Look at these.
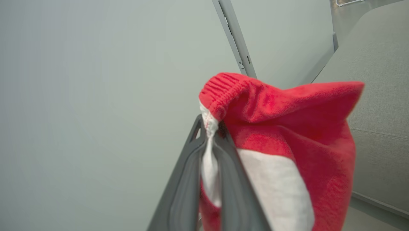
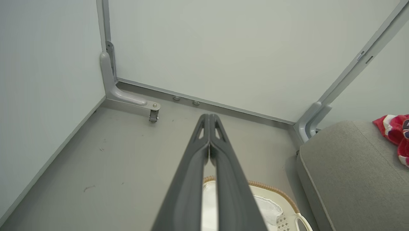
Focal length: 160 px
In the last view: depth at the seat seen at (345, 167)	45.2 cm
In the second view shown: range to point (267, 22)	55.7 cm
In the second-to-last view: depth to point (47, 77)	35.1 cm
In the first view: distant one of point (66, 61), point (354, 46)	Point (354, 46)
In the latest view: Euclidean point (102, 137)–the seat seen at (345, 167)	84.6 cm
